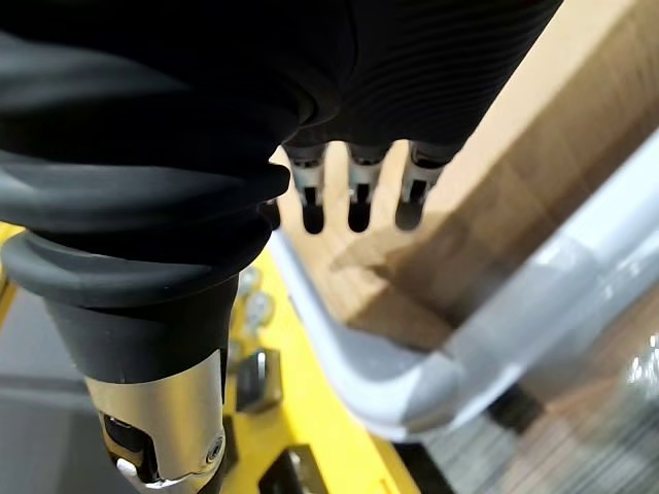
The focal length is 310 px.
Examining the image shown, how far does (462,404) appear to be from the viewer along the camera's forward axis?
14.8cm

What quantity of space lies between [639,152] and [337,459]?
1.665ft

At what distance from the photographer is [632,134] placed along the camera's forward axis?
0.438 feet

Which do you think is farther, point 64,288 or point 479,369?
point 479,369

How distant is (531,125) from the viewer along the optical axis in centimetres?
15.7

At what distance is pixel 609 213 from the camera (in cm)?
12.0

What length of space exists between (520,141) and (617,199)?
56 millimetres

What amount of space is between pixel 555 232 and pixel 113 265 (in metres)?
0.17

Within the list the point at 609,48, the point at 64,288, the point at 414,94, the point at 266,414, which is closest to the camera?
the point at 64,288

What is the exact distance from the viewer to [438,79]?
2.81 inches

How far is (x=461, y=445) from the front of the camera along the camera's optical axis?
1.715ft

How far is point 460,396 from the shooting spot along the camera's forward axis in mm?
147

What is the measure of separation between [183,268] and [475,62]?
0.239 ft

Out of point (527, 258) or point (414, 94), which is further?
point (527, 258)

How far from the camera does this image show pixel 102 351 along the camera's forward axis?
0.212 ft

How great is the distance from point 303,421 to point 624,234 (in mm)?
532

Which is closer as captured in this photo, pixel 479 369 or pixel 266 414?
pixel 479 369

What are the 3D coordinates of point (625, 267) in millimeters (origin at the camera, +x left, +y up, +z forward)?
(-122, -3, 123)

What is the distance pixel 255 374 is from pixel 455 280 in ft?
1.83

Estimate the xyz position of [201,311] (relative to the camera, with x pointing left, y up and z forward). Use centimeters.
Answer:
(2.6, -1.1, 6.8)

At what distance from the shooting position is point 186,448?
87 mm

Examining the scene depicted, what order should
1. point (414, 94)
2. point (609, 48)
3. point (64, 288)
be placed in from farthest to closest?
1. point (609, 48)
2. point (414, 94)
3. point (64, 288)

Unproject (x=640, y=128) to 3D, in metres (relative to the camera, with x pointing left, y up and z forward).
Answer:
(-0.138, 0.057, 0.131)
